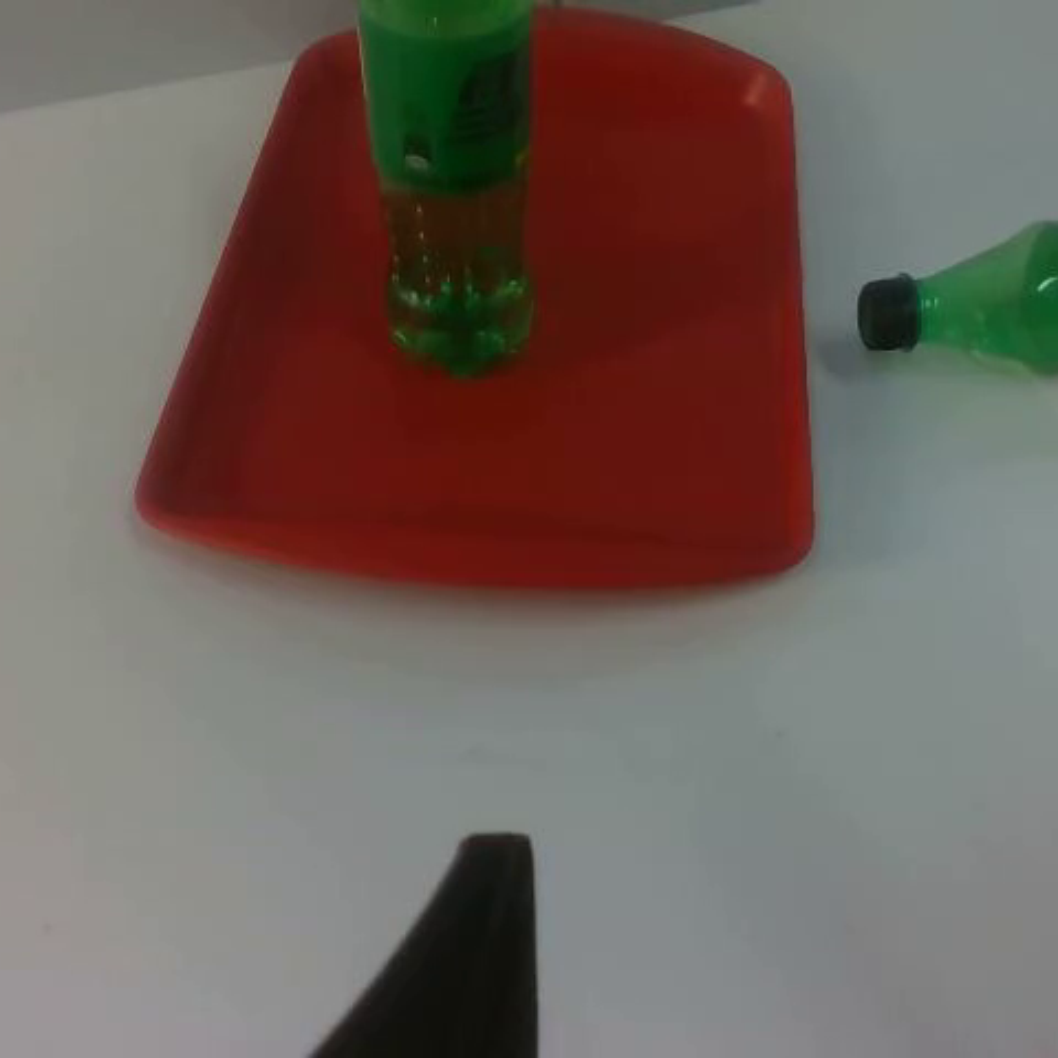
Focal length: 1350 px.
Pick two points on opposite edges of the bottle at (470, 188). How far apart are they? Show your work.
True span ≈ 5.3 cm
Edge pixels: (382, 188), (525, 188)
Apparent span = 525 − 382 = 143 px
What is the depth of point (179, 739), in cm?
45.3
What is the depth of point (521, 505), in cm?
52.2
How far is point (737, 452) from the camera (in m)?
0.543
